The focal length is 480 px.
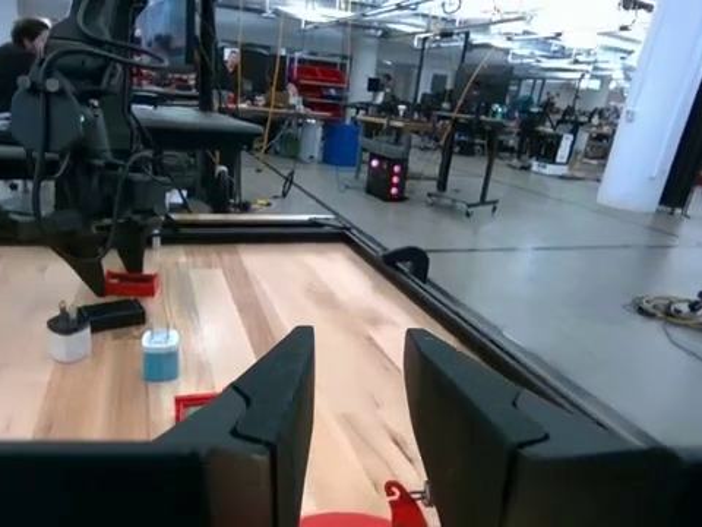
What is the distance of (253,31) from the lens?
4.147 m

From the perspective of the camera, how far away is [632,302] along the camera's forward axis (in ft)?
10.378

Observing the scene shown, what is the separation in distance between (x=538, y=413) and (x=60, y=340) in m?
0.424

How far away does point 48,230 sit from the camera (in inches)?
17.34

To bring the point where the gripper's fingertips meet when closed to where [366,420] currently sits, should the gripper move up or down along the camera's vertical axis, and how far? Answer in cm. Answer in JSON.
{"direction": "down", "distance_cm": 10.7}

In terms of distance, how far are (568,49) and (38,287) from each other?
18.250 ft

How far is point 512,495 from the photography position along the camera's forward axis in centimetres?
6.1

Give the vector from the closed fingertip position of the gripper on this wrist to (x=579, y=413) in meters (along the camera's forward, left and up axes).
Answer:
(0.306, -0.191, -0.108)

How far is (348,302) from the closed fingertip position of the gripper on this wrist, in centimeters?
49.0

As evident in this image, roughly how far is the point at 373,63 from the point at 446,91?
0.817 m

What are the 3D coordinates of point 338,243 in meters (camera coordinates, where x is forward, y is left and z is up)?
(0.820, 0.023, 0.034)

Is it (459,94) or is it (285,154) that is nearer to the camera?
(459,94)

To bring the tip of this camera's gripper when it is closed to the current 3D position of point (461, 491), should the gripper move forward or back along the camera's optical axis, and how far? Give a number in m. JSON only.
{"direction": "back", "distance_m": 0.034}

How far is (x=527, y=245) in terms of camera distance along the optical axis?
4.041m

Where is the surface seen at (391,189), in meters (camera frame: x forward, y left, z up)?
(4.706, -0.384, 0.722)

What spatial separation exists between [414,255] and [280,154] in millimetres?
4466

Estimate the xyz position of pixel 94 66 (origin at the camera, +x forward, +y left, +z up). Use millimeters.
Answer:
(483, 271, 208)

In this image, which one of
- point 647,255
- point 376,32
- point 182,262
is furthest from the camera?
point 376,32

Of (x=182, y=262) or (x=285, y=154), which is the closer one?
(x=182, y=262)

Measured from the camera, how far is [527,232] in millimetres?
4338

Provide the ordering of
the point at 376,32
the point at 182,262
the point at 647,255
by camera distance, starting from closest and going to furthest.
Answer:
the point at 182,262, the point at 647,255, the point at 376,32

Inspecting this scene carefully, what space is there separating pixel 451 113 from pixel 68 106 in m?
4.119

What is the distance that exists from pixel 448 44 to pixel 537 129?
4.536 ft

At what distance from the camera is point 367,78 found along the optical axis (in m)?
4.718

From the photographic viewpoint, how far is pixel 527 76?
16.439 feet

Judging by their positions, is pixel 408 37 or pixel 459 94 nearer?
pixel 459 94

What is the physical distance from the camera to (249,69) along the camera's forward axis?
3.943 m
